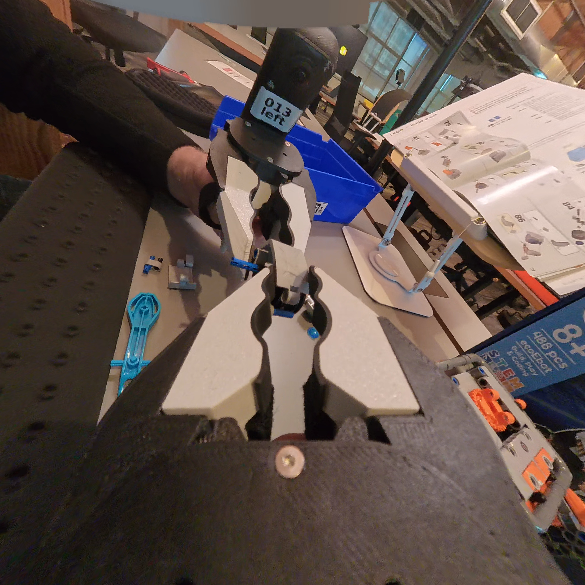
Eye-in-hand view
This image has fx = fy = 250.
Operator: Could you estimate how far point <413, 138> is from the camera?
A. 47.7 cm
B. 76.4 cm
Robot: A
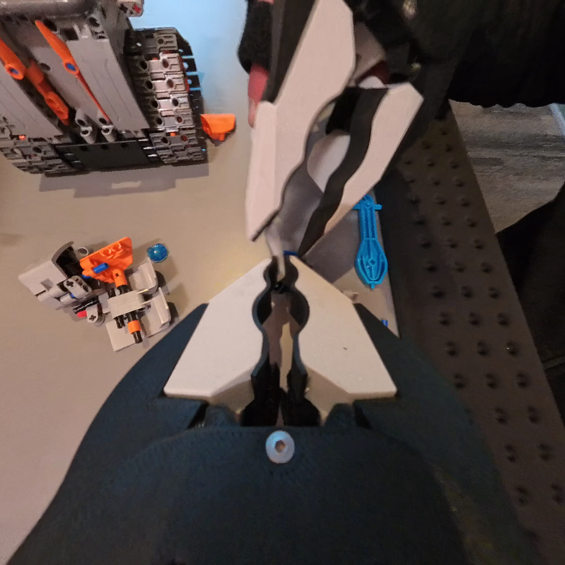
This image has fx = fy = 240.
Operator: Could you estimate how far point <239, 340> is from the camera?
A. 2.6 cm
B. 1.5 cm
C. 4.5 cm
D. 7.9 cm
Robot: D
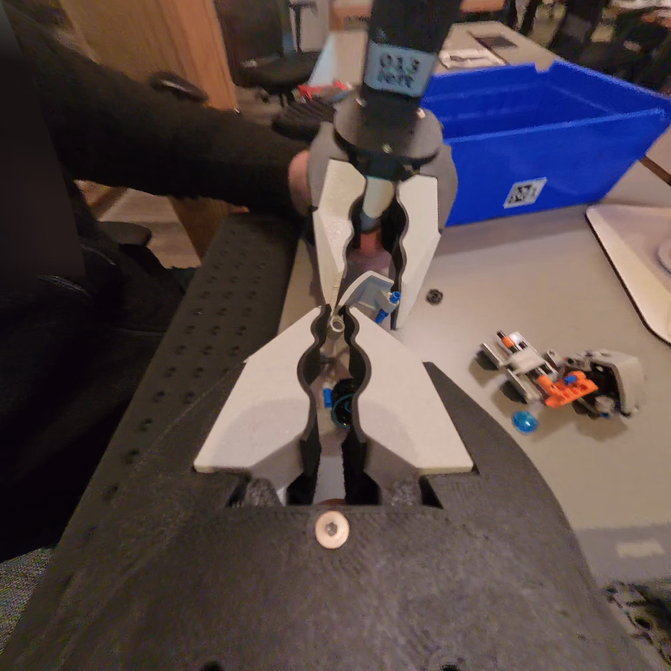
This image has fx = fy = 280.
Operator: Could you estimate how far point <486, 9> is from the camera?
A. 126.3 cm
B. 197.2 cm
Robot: A
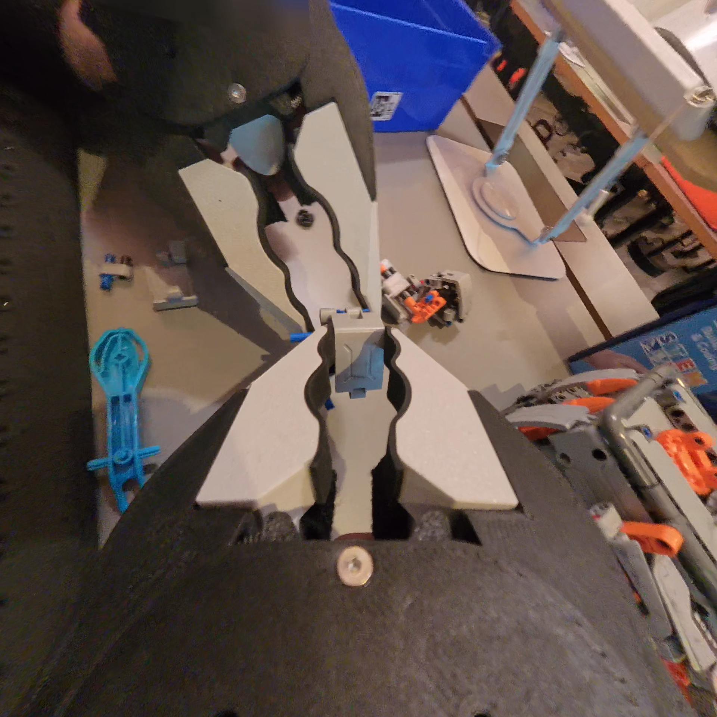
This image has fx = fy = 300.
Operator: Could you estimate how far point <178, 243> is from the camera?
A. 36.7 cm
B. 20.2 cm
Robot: B
